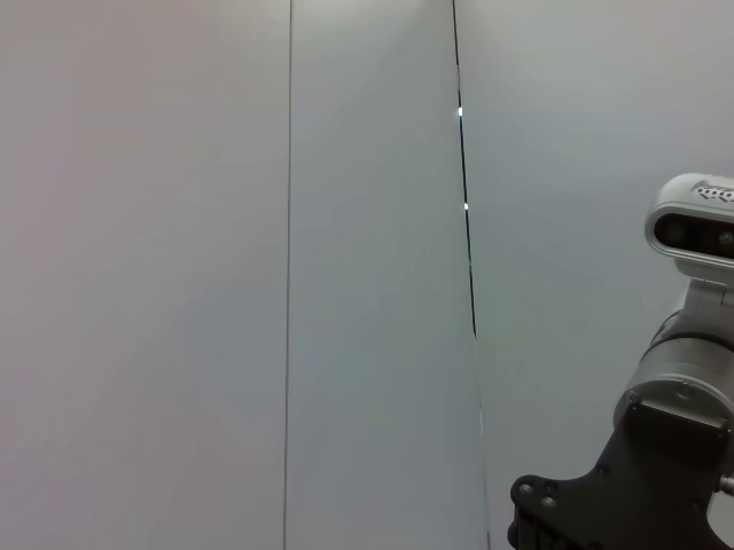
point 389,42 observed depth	92.7 cm.
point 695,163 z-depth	87.0 cm.
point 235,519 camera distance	56.1 cm.
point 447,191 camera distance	99.8 cm.
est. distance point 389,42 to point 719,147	43.2 cm.
